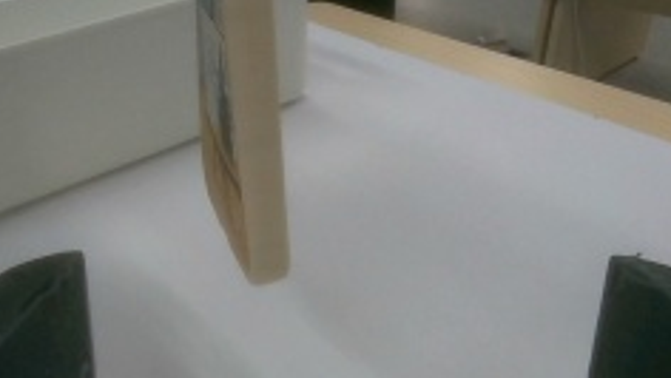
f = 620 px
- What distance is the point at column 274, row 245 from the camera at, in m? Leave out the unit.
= 0.170
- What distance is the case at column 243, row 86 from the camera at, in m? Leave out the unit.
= 0.147
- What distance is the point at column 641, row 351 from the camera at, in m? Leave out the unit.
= 0.088
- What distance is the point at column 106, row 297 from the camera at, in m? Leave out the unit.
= 0.288
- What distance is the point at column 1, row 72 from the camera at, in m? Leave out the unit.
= 0.312
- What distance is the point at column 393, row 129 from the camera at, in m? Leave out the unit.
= 0.422
